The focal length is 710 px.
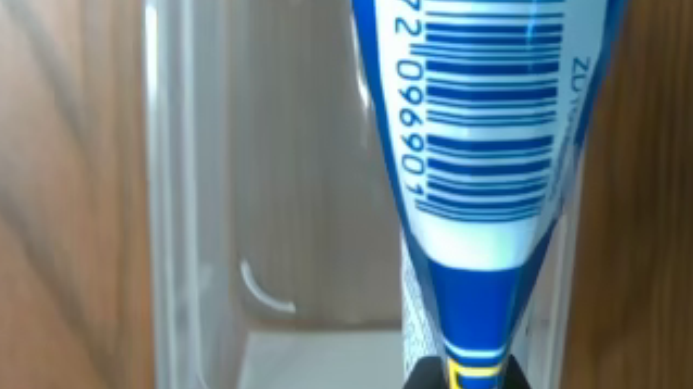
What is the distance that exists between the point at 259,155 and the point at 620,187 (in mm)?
171

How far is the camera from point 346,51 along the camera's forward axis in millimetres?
309

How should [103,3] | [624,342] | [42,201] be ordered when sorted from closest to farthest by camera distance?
[103,3], [42,201], [624,342]

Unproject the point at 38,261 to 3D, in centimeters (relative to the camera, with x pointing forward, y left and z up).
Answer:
(33.0, 13.0, -2.8)

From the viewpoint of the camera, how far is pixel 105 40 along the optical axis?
12.03 inches

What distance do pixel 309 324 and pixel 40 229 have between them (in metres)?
0.123

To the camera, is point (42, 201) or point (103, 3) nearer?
point (103, 3)

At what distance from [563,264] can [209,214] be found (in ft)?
0.552

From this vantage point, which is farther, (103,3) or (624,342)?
(624,342)

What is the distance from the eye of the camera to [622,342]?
0.352 meters

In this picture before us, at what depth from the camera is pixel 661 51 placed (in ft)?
1.025

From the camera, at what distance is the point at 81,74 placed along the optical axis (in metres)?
0.309

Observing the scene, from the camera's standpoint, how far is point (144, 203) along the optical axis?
1.063ft

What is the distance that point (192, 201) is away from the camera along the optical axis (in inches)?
12.76

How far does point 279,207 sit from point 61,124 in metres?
0.095

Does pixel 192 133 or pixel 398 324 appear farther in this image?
pixel 398 324

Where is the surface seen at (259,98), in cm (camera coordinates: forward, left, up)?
(31.4, 3.6, 4.2)

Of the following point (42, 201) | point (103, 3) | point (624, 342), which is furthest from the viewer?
point (624, 342)

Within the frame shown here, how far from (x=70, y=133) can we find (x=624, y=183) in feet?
0.820

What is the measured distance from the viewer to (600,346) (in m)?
0.352

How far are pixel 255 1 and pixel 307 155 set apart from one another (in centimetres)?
7.0

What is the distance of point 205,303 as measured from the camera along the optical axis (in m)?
0.337

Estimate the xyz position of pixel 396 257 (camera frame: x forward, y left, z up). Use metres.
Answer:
(0.335, -0.025, -0.029)
